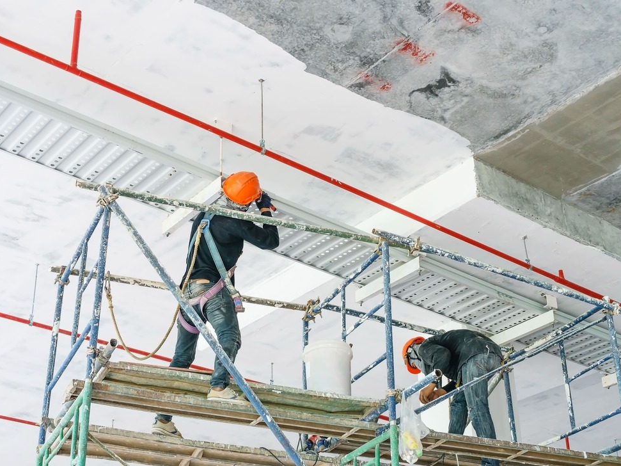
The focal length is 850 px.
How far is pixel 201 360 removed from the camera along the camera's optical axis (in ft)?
34.0

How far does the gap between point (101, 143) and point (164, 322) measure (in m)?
3.82

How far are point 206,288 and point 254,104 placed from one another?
5.92 ft

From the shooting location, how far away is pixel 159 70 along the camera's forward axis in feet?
22.6

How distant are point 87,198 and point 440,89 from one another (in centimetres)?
348

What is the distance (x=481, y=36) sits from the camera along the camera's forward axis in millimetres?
6694

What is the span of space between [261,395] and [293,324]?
3.96 meters

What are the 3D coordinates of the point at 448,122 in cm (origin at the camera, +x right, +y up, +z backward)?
(121, 97, -746)

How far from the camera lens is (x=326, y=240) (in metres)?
7.74

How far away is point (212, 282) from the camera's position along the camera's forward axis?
6345mm

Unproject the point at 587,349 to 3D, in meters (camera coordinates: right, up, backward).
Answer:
(3.12, -1.31, -9.58)

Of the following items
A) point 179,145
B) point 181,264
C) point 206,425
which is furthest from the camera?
point 206,425

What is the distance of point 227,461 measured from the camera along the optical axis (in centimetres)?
636

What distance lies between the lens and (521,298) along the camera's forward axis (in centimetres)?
925

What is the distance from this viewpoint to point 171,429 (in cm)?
621

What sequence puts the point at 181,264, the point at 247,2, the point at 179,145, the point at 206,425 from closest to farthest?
1. the point at 247,2
2. the point at 179,145
3. the point at 181,264
4. the point at 206,425

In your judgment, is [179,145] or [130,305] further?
[130,305]

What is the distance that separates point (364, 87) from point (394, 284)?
2106mm

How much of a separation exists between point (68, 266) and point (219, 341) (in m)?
1.41

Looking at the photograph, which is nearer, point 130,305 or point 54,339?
point 54,339

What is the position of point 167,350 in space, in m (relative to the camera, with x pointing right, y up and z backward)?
(-1.74, -1.43, -10.35)

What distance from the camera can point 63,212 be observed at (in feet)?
27.3

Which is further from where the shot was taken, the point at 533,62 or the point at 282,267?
the point at 282,267
